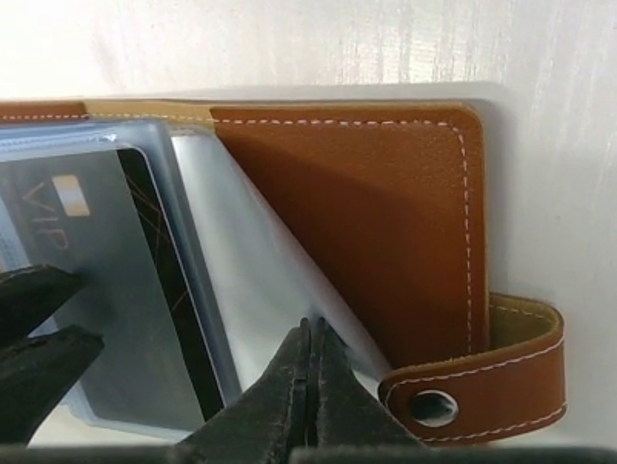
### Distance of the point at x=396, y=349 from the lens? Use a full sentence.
The camera is separated from the point at x=396, y=349 by 5 inches.

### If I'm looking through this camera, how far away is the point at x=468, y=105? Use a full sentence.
The camera's distance to the point at x=468, y=105 comes out to 4 inches.

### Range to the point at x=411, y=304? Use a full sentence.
Looking through the camera, the point at x=411, y=304 is about 5 inches away.

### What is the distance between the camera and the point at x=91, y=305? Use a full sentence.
In this image, the depth of the point at x=91, y=305 is roughly 7 inches.

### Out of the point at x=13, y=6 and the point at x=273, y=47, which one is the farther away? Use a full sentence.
In this photo, of the point at x=13, y=6 and the point at x=273, y=47, the more distant one is the point at x=13, y=6.

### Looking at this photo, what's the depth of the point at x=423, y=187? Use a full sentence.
From the viewpoint of this photo, the point at x=423, y=187 is 5 inches away.

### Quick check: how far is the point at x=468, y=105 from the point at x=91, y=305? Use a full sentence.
Between the point at x=468, y=105 and the point at x=91, y=305, the distance is 5 inches.

